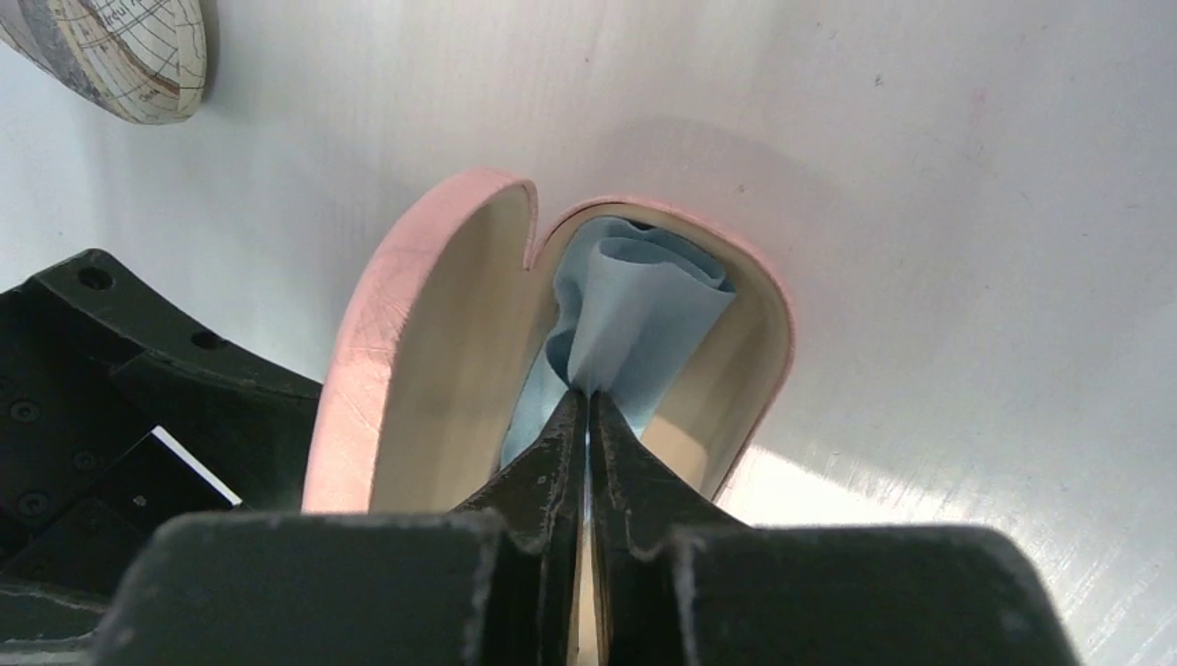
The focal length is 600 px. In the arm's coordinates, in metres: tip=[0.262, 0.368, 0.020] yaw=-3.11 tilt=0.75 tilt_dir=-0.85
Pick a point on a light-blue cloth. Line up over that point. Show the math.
Light-blue cloth: pixel (643, 290)
Going straight down, the gripper lands at: (615, 380)
Gap right in the image ≈ 0.019 m
Gap up in the image ≈ 0.033 m
Image right, in the arm's axes = (cos(yaw), sin(yaw)) = (cos(-3.11), sin(-3.11)) = (-1.000, -0.032)
Image up, in the arm's axes = (-sin(yaw), cos(yaw)) = (0.032, -1.000)
Move = gap right × image right + gap up × image up = 0.019 × (-1.000, -0.032) + 0.033 × (0.032, -1.000) = (-0.018, -0.034) m
Goal = tip + move = (0.262, 0.368) + (-0.018, -0.034) = (0.244, 0.334) m
Distance to move = √((-0.018)² + (-0.034)²) = 0.038 m
Lined up already (within 0.02 m)? 0.038 ≥ 0.02, so no
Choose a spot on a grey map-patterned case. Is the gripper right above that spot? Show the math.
Grey map-patterned case: pixel (120, 47)
Going straight down, the gripper lands at: (615, 380)
Gap right in the image ≈ -0.155 m
Gap up in the image ≈ 0.088 m
Image right, in the arm's axes = (cos(yaw), sin(yaw)) = (cos(-3.11), sin(-3.11)) = (-1.000, -0.032)
Image up, in the arm's axes = (-sin(yaw), cos(yaw)) = (0.032, -1.000)
Move = gap right × image right + gap up × image up = -0.155 × (-1.000, -0.032) + 0.088 × (0.032, -1.000) = (0.158, -0.083) m
Goal = tip + move = (0.262, 0.368) + (0.158, -0.083) = (0.420, 0.285) m
Distance to move = √(0.158² + (-0.083)²) = 0.178 m
Lined up (within 0.02 m)? 0.178 ≥ 0.02, so no
